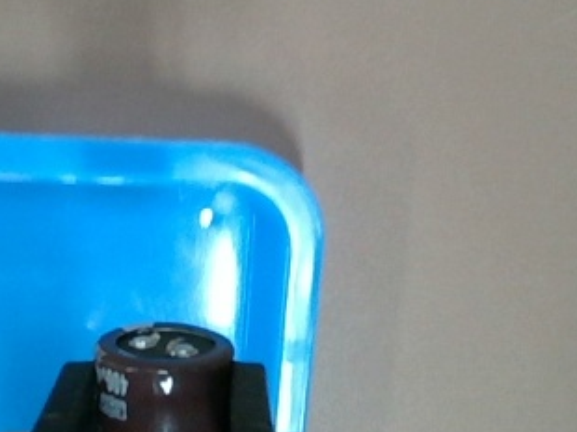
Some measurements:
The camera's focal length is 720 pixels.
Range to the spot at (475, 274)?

0.311 meters.

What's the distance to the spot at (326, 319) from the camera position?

0.309 meters.

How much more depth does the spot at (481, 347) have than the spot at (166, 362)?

0.183 meters.

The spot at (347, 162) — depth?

0.286 meters.

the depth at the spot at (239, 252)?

0.291 meters.

